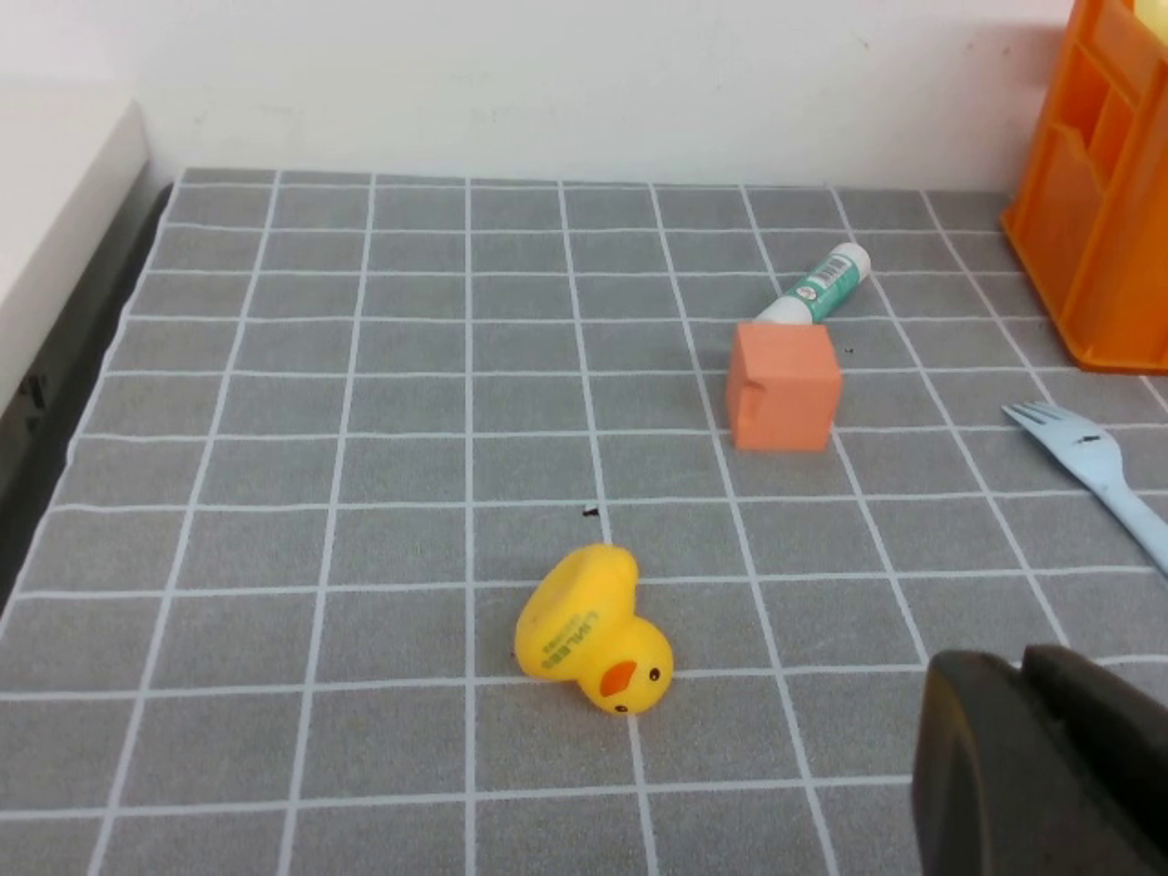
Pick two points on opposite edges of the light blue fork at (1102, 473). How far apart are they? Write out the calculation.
Real span ≈ 1.9 cm
Opposite edges: (1089, 487), (1122, 455)
Span in the image = sqrt((1122 - 1089)^2 + (487 - 455)^2) = 46 px
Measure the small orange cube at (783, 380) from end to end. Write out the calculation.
Real span ≈ 5.0 cm
Opposite edges: (783, 325), (783, 449)
Span in the image = 449 - 325 = 124 px
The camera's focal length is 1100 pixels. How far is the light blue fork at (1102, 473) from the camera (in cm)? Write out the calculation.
Distance from the camera = focal length * real span / span in the image = 1100 * 1.9 / 46 = 45.4 cm
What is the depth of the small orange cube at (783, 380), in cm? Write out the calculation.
Distance from the camera = focal length * real span / span in the image = 1100 * 5.0 / 124 = 44.4 cm
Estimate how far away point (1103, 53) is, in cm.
48.4
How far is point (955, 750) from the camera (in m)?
0.099
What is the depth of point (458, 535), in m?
0.396
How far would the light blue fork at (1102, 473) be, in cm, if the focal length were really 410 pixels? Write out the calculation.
Distance from the camera = focal length * real span / span in the image = 410 * 1.9 / 46 = 16.9 cm
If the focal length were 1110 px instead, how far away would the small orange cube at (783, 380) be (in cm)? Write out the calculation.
Distance from the camera = focal length * real span / span in the image = 1110 * 5.0 / 124 = 44.8 cm
